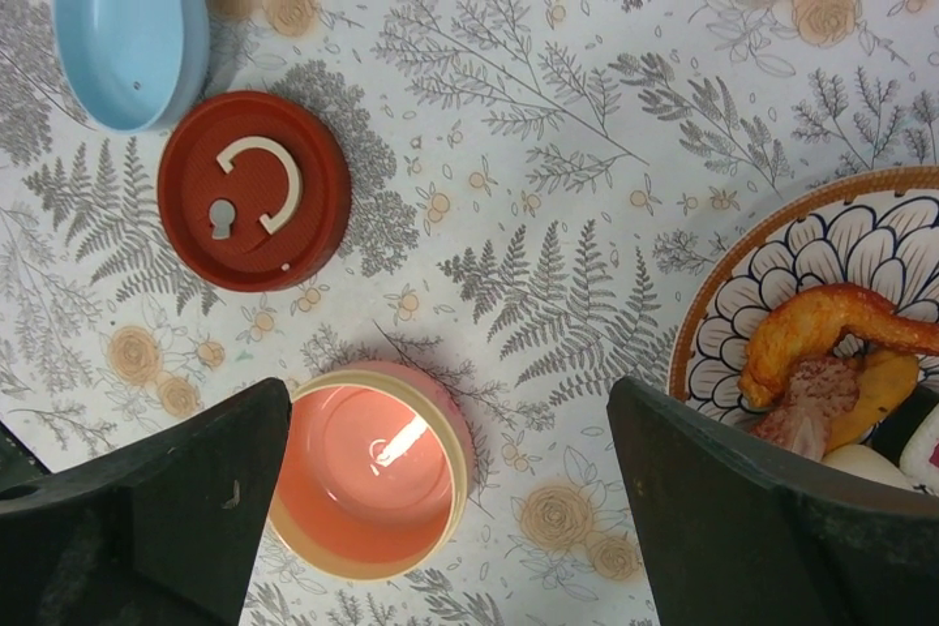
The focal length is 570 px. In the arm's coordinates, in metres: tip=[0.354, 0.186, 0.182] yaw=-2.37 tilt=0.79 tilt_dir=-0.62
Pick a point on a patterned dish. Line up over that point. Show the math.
Patterned dish: at (894, 231)
Where the gripper would land: (508, 320)
Gap right in the picture ≈ 0.187 m
Gap up in the picture ≈ 0.047 m
Picture right, in the arm's axes = (cos(yaw), sin(yaw)) = (cos(-2.37), sin(-2.37)) = (-0.717, -0.697)
Picture up, in the arm's axes = (-sin(yaw), cos(yaw)) = (0.697, -0.717)
Move = gap right * picture right + gap up * picture up = 0.187 * (-0.717, -0.697) + 0.047 * (0.697, -0.717) = (-0.101, -0.164) m
New position = tip + move = (0.354, 0.186) + (-0.101, -0.164) = (0.253, 0.022) m
Length of the move = sqrt((-0.101)^2 + (-0.164)^2) = 0.193 m
Already lined up (within 0.02 m)? 0.193 >= 0.02, so no
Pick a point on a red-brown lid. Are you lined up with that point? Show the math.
Red-brown lid: at (252, 155)
Where the gripper would land: (508, 320)
Gap right in the picture ≈ -0.145 m
Gap up in the picture ≈ 0.095 m
Picture right, in the arm's axes = (cos(yaw), sin(yaw)) = (cos(-2.37), sin(-2.37)) = (-0.717, -0.697)
Picture up, in the arm's axes = (-sin(yaw), cos(yaw)) = (0.697, -0.717)
Move = gap right * picture right + gap up * picture up = -0.145 * (-0.717, -0.697) + 0.095 * (0.697, -0.717) = (0.170, 0.033) m
New position = tip + move = (0.354, 0.186) + (0.170, 0.033) = (0.524, 0.219) m
Length of the move = sqrt(0.170^2 + 0.033^2) = 0.173 m
Lined up (within 0.02 m)? 0.173 >= 0.02, so no
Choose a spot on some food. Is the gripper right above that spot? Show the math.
Food: at (890, 368)
Where the gripper would land: (508, 320)
Gap right in the picture ≈ 0.183 m
Gap up in the picture ≈ -0.018 m
Picture right, in the arm's axes = (cos(yaw), sin(yaw)) = (cos(-2.37), sin(-2.37)) = (-0.717, -0.697)
Picture up, in the arm's axes = (-sin(yaw), cos(yaw)) = (0.697, -0.717)
Move = gap right * picture right + gap up * picture up = 0.183 * (-0.717, -0.697) + (-0.018) * (0.697, -0.717) = (-0.144, -0.115) m
New position = tip + move = (0.354, 0.186) + (-0.144, -0.115) = (0.210, 0.071) m
Length of the move = sqrt((-0.144)^2 + (-0.115)^2) = 0.184 m
Lined up (within 0.02 m)? 0.184 >= 0.02, so no
